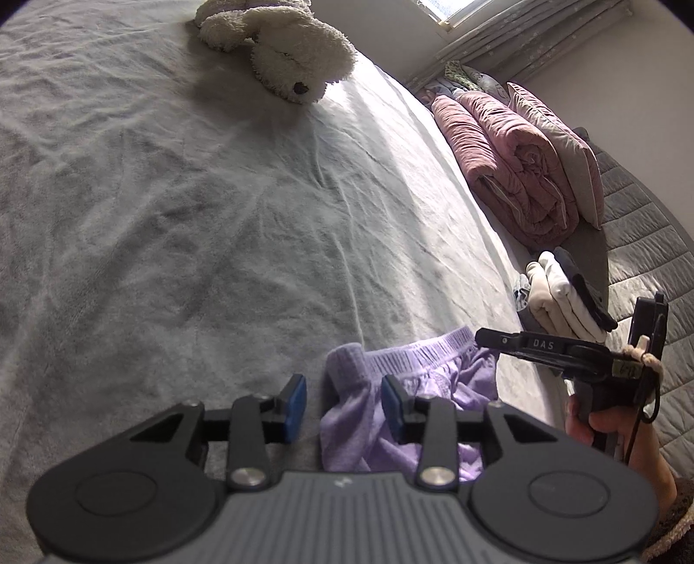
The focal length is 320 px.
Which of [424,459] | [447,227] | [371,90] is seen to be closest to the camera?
[424,459]

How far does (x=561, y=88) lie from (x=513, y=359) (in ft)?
7.49

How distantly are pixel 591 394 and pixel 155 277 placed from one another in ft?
1.06

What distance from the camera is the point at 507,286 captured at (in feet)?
1.95

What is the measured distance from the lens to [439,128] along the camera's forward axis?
1.10 metres

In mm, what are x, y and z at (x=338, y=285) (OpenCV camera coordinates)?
(-2, -14, 233)

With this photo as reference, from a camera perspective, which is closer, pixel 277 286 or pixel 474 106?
pixel 277 286

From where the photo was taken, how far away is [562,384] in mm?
608

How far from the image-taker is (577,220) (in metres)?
0.94

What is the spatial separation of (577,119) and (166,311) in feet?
7.08

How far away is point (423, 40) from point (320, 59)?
212.8 cm

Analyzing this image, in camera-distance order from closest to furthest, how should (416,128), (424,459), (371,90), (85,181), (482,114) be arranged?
(424,459)
(85,181)
(371,90)
(416,128)
(482,114)

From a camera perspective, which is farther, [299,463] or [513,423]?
[299,463]

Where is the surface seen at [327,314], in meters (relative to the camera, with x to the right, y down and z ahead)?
(-0.009, 0.006, 0.212)

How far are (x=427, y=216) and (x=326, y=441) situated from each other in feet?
1.24

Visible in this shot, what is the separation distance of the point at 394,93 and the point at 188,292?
3.480ft

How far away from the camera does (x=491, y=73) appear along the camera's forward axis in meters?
1.73

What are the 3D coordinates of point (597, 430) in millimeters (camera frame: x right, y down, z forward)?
(214, 105, 194)

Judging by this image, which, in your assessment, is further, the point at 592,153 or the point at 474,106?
the point at 474,106

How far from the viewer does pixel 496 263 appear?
0.60 meters

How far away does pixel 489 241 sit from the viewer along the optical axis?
660 mm

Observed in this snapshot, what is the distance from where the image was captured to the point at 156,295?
137 millimetres

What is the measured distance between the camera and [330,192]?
293mm
